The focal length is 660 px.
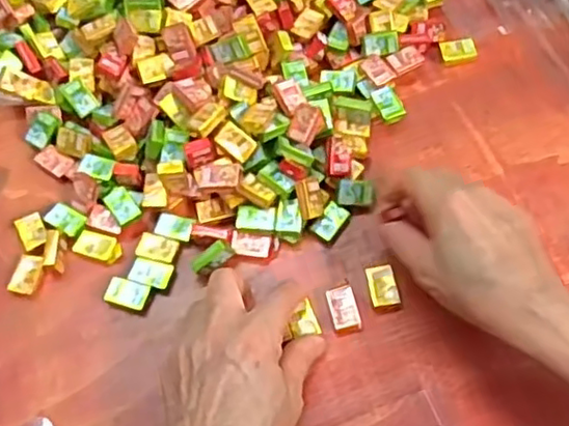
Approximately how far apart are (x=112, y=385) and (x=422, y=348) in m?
0.187

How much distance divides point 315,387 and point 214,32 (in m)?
0.254

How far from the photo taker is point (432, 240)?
372 millimetres

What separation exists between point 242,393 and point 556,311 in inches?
6.33

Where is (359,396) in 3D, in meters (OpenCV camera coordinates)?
(0.044, 0.107, 0.393)

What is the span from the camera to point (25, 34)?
0.494 meters

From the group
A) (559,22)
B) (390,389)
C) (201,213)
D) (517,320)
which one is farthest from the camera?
(559,22)

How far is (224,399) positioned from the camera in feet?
1.107

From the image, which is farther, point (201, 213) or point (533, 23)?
point (533, 23)

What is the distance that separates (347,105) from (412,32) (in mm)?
91

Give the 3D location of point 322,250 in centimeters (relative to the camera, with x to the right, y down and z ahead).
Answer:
(2.5, 2.4, 43.9)

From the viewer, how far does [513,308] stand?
335 millimetres

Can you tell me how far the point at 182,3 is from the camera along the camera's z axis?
1.553 ft

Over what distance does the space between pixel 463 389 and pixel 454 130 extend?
0.601 feet

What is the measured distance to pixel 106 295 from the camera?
0.417m

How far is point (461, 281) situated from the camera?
0.348 meters

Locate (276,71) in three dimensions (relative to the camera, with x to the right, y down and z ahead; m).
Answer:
(-0.006, -0.105, 0.486)

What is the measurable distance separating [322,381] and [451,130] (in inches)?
7.94

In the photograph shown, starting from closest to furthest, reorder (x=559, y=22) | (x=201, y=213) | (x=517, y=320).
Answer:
(x=517, y=320), (x=201, y=213), (x=559, y=22)

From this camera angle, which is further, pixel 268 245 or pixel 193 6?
pixel 193 6

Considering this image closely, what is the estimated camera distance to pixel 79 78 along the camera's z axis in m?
0.468

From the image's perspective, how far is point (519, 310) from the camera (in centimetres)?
33.4
